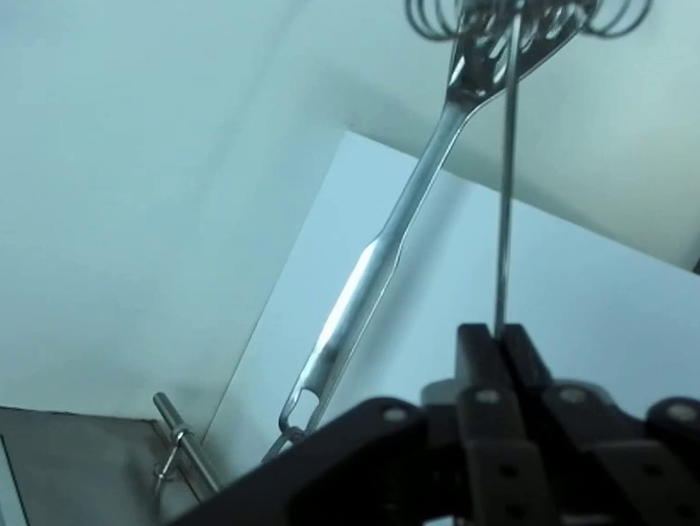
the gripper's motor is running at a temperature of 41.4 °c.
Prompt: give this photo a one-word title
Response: utensils

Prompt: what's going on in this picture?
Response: a dark gripper holds a thin metal rod with wire coils at the far end, next to a shiny slotted spatula in front of a pale panel.

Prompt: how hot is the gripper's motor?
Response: the gripper's motor is at 41.4 °c.

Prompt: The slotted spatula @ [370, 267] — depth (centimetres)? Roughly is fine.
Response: 33 cm.

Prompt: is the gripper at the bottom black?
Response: yes, the gripper is black.

